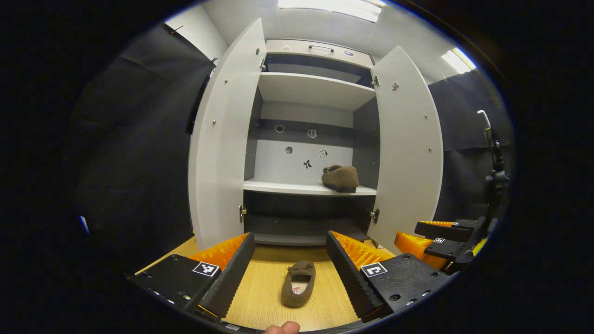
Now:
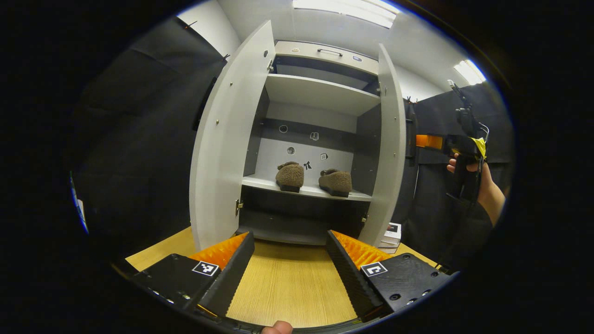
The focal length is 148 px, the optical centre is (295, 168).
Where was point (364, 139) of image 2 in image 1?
[362, 133]
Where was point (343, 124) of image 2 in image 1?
[339, 120]
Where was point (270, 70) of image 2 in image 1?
[262, 69]
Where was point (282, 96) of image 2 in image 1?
[276, 95]
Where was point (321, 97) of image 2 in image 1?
[316, 94]
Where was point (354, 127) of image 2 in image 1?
[350, 122]
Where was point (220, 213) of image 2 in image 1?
[225, 222]
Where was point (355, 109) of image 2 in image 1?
[351, 103]
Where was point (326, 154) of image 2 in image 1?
[325, 151]
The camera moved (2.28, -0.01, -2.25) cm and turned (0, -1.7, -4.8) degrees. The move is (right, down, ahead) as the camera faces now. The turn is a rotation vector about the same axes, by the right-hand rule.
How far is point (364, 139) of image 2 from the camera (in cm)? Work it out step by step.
Match in image 1: (362, 133)
Lens distortion: too large to triangulate
Estimated depth ≈ 65.5 cm
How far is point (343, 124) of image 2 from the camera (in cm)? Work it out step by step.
Match in image 1: (339, 120)
Lens distortion: too large to triangulate
Estimated depth ≈ 76.1 cm
